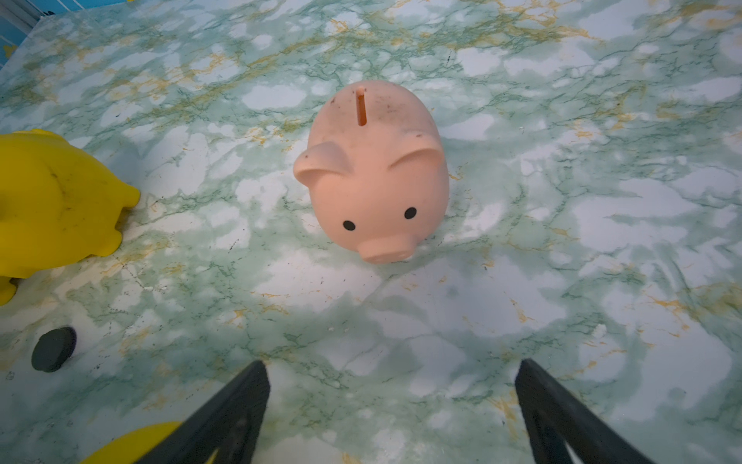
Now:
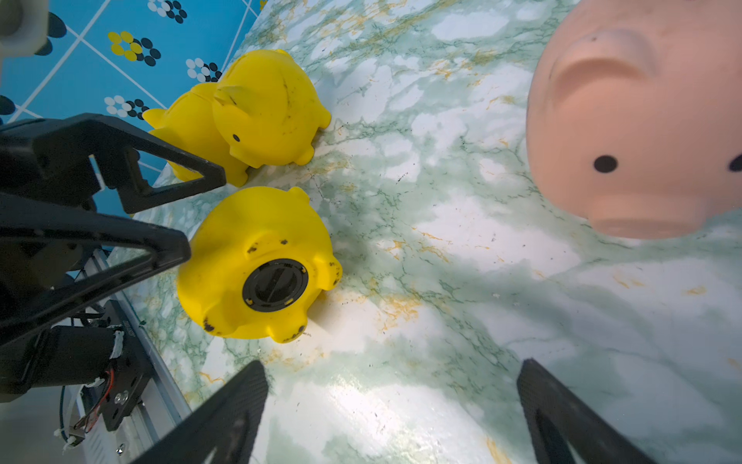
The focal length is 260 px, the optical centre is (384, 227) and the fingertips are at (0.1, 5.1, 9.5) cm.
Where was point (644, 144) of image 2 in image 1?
[362, 212]
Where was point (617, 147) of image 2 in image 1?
[350, 215]
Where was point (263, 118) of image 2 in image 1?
[23, 219]
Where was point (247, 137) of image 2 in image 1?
[4, 247]
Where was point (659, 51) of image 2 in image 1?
[351, 157]
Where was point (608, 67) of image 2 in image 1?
[322, 171]
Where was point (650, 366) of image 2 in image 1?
[429, 340]
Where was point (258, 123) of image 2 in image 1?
[16, 227]
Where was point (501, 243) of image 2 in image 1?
[327, 283]
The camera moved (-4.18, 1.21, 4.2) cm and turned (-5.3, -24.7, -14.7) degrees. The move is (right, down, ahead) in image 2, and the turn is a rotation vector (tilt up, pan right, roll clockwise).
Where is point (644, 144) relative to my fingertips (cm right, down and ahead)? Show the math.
In image 1: (362, 212)
Lens distortion: small
Corrected for the turn = (362, 212) rotated by (5.3, 24.7, 14.7) degrees = (485, 196)
Disparity in x = 485 − 644 = -159 px
Pixels from centre = 485 − 384 = 101 px
Depth = (focal length × move right − pixels from centre × move ahead) / disparity = (260 × (-4.18) − 101 × 4.2) / (-159) = (-1086.8 − 424.2) / (-159) = -1511 / (-159) = 9.5 cm
Right of the camera ≈ 9.5 cm
Down from the camera ≈ -2.8 cm
Offset = (right, down, depth) − fingertips = (9.5, -2.8, 9.5) − (0.1, 5.1, 9.5) = (9.4, -7.9, 0.0) cm
Between the fingers? no
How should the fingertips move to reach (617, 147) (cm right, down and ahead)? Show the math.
In image 1: (350, 215)
Lens distortion: small
Corrected for the turn = (350, 215) rotated by (5.3, 24.7, 14.7) degrees = (472, 196)
Disparity in x = 472 − 617 = -145 px
Pixels from centre = 472 − 384 = 88 px
Depth = (focal length × move right − pixels from centre × move ahead) / disparity = (260 × (-4.18) − 88 × 4.2) / (-145) = (-1086.8 − 369.6) / (-145) = -1456.4 / (-145) = 10.0 cm
Right of the camera ≈ 8.9 cm
Down from the camera ≈ -2.9 cm
Offset = (right, down, depth) − fingertips = (8.9, -2.9, 10.0) − (0.1, 5.1, 9.5) = (8.8, -8.0, 0.5) cm
Between the fingers? no
